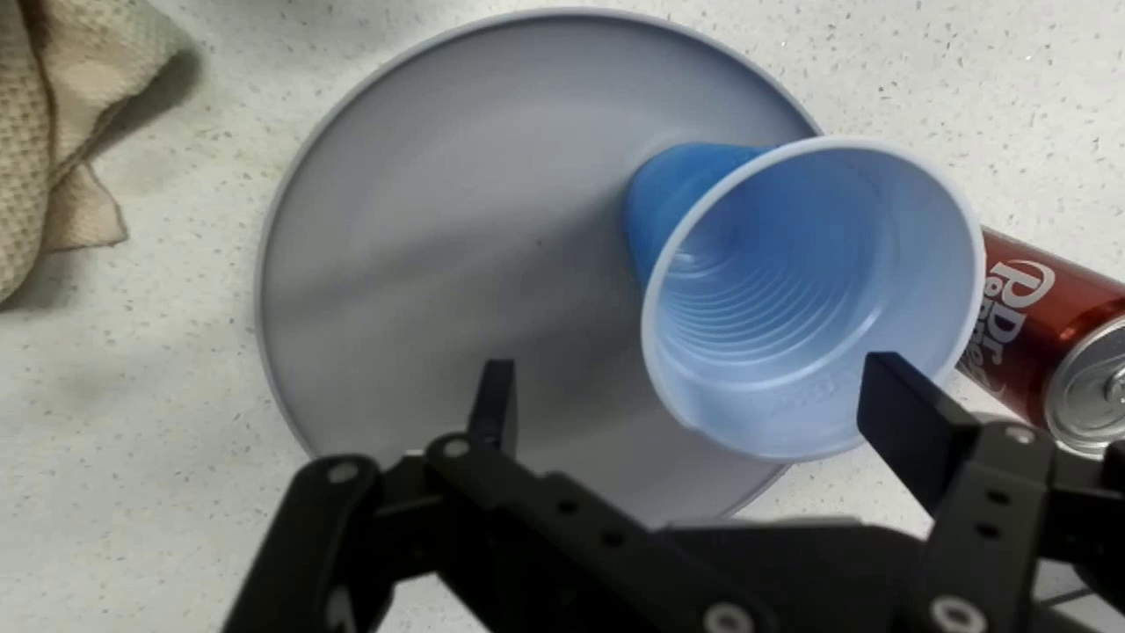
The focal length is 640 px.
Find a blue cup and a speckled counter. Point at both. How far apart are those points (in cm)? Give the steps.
Blue cup: pixel (781, 273), depth ≈ 24.4 cm
Speckled counter: pixel (157, 396), depth ≈ 29.4 cm
Difference across the image ≈ 27.4 cm
Depth difference = 29.4 - 24.4 = 5.0 cm
Total distance = sqrt(difference across the image^2 + depth difference^2) = sqrt(27.4^2 + 5.0^2) = 27.9 cm
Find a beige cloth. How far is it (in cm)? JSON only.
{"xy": [83, 88], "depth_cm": 21.7}
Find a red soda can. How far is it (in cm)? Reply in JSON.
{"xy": [1045, 326], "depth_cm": 21.6}
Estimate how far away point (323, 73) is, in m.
0.245
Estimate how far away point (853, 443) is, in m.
0.186
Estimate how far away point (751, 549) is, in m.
0.089
